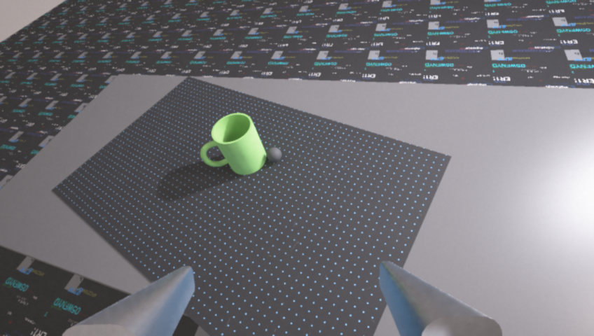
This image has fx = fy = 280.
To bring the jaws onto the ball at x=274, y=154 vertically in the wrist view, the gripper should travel 0.01 m up.
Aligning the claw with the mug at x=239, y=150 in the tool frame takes 0.09 m to the left and 0.02 m up.
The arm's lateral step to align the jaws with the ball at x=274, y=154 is 0.04 m to the left.
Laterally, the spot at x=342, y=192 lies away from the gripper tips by 0.08 m to the right.
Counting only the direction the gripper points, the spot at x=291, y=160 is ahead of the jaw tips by 0.37 m.
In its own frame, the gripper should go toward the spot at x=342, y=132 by 0.09 m to the right and 0.04 m up.
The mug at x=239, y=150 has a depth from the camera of 0.48 m.
